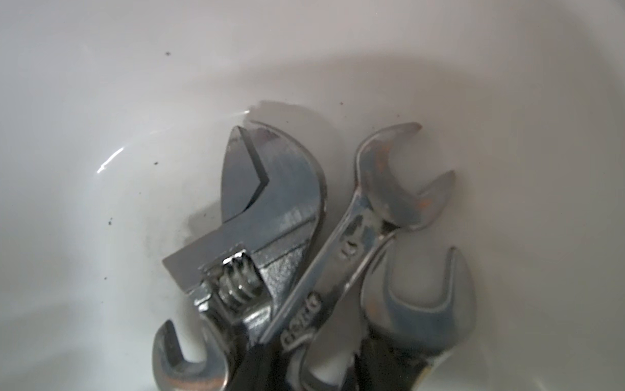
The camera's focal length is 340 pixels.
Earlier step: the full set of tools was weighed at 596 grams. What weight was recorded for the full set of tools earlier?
The recorded weight was 596 grams.

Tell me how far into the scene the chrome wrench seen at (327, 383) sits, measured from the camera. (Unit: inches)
4.0

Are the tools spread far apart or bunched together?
Bunched together

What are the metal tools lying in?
They are lying in a smooth white container that looks like a basin.

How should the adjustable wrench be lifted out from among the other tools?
Grip firmly and lift slowly

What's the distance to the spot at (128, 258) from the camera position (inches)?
4.6

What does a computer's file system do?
It organizes how files are stored, named and found on a storage device.

